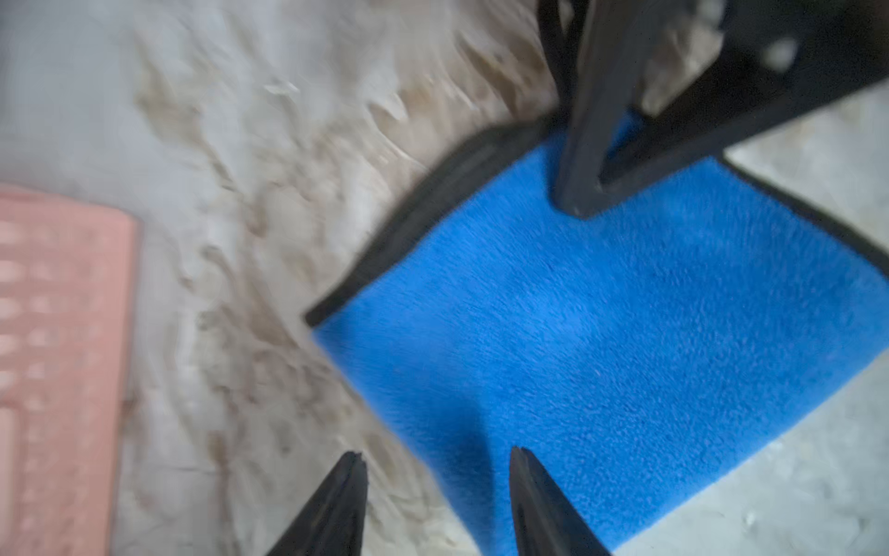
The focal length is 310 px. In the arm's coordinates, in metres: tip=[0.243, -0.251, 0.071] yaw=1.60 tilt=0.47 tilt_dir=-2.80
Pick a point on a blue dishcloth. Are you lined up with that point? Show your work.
Blue dishcloth: pixel (634, 340)
Spot straight below the gripper: (458, 391)
Offset right in the image ≈ 0.073 m
Offset up in the image ≈ 0.029 m
Image right, in the arm's axes = (cos(yaw), sin(yaw)) = (cos(1.60), sin(1.60)) = (-0.029, 1.000)
Image up, in the arm's axes = (-sin(yaw), cos(yaw)) = (-1.000, -0.029)
Move = offset right × image right + offset up × image up = 0.073 × (-0.029, 1.000) + 0.029 × (-1.000, -0.029) = (-0.031, 0.072) m
Target = tip + move = (0.243, -0.251) + (-0.031, 0.072) = (0.212, -0.179) m
Length of the move = √((-0.031)² + 0.072²) = 0.078 m
Lined up (within 0.02 m)? 0.078 ≥ 0.02, so no
